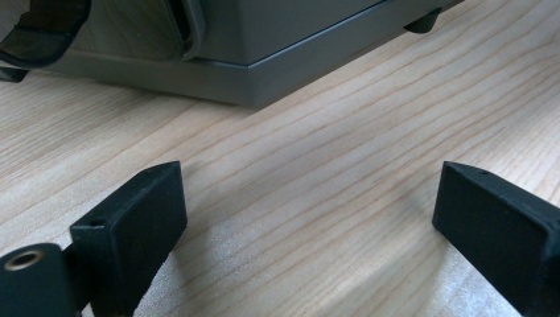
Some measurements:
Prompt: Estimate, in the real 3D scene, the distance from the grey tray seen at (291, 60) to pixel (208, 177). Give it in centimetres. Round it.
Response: Roughly 5cm in a straight line.

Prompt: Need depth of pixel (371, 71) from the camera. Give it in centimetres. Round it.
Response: 13cm or so.

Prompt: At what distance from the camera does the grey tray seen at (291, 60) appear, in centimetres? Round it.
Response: The camera is 10cm from the grey tray seen at (291, 60).

